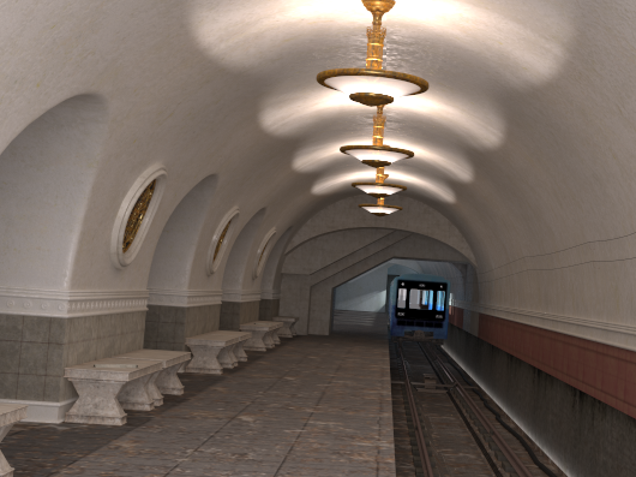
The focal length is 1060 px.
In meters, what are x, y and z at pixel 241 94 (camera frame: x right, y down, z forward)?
(-0.85, -1.62, 12.07)

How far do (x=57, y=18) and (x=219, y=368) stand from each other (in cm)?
972

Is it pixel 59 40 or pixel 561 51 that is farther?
pixel 561 51

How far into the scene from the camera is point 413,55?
37.9 feet

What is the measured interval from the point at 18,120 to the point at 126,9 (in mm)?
1101

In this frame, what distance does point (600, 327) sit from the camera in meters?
12.5

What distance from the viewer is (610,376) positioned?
12.0 m

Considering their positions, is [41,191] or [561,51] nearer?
[561,51]

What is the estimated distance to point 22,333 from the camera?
10.2 m

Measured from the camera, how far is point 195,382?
48.4 ft

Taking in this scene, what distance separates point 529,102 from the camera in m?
11.2

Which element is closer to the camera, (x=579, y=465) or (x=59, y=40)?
(x=59, y=40)

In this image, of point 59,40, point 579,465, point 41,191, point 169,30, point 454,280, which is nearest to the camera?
point 59,40

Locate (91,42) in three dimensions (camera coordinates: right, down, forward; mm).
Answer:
(-1632, -1421, 7880)

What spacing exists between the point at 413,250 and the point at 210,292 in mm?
13574

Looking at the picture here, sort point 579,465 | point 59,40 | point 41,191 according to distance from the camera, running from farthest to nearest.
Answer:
point 579,465
point 41,191
point 59,40

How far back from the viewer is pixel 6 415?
23.0 feet

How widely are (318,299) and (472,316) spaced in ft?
15.1

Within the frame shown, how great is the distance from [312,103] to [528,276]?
649cm

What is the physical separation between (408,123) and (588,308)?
14.4ft

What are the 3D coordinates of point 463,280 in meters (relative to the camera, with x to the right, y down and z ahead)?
(4.82, 1.39, 34.99)

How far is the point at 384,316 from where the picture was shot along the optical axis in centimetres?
5624

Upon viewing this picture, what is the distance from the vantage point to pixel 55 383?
1019 centimetres
